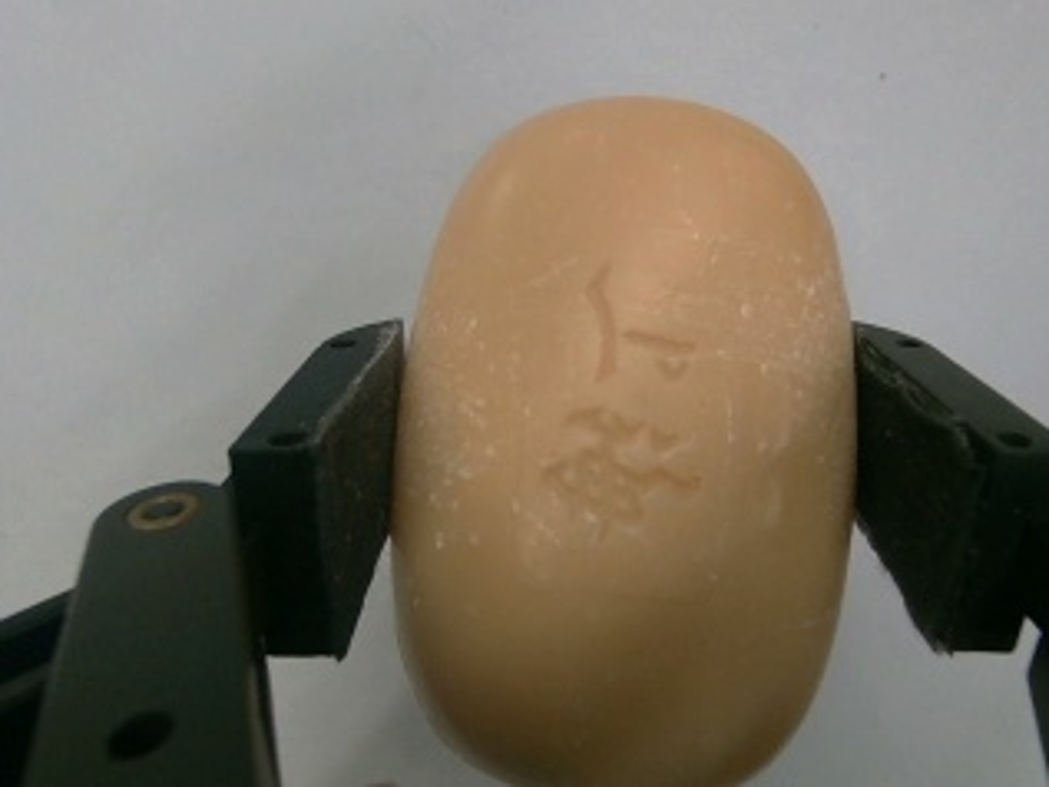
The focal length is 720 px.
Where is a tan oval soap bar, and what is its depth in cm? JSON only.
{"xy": [627, 424], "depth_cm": 7.5}
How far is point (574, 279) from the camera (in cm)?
8.0
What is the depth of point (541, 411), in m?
0.076
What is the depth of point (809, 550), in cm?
8.0
